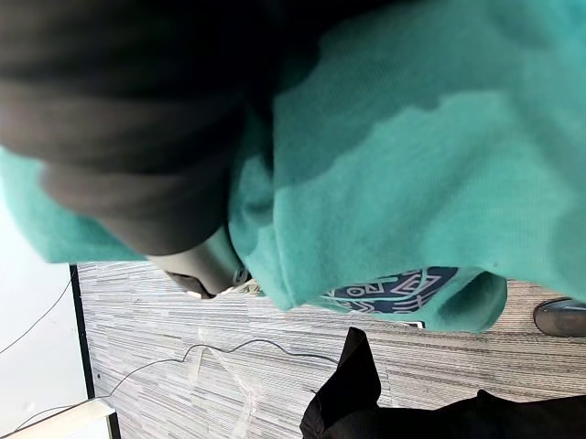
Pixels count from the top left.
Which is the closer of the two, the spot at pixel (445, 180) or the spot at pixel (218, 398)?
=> the spot at pixel (445, 180)
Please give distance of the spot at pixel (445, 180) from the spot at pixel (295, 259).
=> 3.9 cm
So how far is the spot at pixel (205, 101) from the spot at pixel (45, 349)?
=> 228.8 cm
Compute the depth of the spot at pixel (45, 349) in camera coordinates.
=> 166.0 cm
